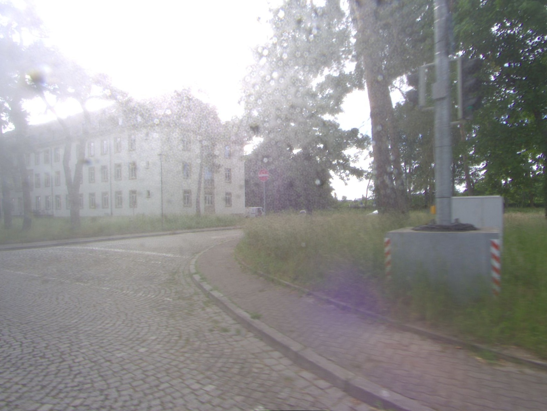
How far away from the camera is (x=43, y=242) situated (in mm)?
17573

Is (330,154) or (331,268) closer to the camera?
(331,268)

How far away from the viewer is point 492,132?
14.0 m

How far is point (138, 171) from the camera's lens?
144 ft

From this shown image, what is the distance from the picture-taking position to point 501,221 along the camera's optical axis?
6.16 m

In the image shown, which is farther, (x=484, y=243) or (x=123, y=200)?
(x=123, y=200)

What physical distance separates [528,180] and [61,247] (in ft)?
71.4

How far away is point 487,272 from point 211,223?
27.6 meters

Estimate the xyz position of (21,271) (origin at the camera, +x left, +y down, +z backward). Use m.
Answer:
(6.65, 1.69, -9.26)

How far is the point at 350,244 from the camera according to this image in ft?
18.0

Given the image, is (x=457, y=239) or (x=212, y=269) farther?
(x=212, y=269)

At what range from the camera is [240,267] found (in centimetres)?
898

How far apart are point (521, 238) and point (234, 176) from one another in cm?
4795

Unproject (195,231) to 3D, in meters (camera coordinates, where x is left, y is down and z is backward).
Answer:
(5.81, 1.89, -25.42)

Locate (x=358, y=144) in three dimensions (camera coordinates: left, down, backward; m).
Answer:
(-5.55, -3.82, -21.68)

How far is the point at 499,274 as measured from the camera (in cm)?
389

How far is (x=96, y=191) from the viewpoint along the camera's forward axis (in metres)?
48.7

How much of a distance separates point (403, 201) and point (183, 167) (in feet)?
113

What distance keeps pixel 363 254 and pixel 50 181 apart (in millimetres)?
62837

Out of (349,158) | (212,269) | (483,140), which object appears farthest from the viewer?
(349,158)

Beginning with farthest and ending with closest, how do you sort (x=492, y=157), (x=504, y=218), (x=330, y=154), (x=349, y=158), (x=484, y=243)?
(x=349, y=158)
(x=330, y=154)
(x=492, y=157)
(x=504, y=218)
(x=484, y=243)

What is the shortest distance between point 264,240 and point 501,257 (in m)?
5.81

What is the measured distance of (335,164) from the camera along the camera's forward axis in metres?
21.5
